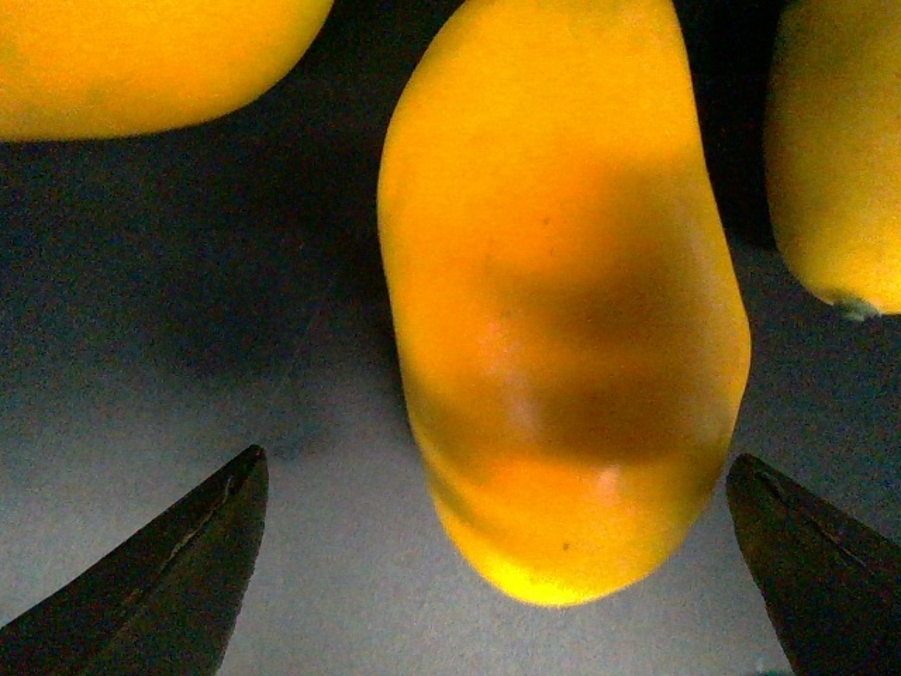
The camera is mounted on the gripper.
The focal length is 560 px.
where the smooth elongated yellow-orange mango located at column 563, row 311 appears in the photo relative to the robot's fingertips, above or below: above
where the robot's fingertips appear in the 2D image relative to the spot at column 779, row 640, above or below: above
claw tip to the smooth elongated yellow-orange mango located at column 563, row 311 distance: 4 centimetres
